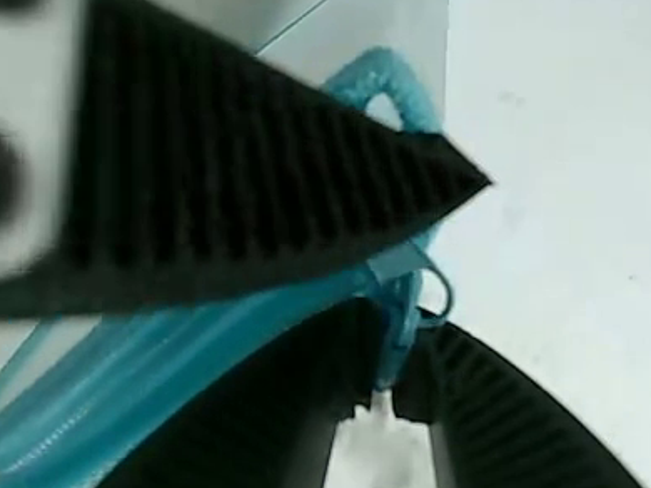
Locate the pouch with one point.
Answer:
(396, 42)

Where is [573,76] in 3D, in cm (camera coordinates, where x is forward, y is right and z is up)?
(34.7, 11.8, 8.1)

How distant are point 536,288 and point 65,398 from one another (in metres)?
0.220

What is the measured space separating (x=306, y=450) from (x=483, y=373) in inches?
1.21

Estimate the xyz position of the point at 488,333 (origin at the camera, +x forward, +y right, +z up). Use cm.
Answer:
(33.5, 7.3, -4.1)

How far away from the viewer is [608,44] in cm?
35.2

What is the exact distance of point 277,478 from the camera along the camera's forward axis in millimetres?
95

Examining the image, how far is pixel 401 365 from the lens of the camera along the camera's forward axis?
0.410 feet

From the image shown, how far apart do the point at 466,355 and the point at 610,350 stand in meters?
0.258

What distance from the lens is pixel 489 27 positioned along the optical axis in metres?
0.337

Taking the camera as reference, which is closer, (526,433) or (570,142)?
(526,433)

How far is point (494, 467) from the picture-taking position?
95 mm

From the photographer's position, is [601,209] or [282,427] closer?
[282,427]

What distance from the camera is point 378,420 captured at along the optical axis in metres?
0.322

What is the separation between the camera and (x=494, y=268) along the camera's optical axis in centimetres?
33.6

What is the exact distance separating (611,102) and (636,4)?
53 mm

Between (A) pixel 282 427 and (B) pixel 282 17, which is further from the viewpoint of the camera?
(B) pixel 282 17

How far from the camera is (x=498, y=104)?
1.108 feet
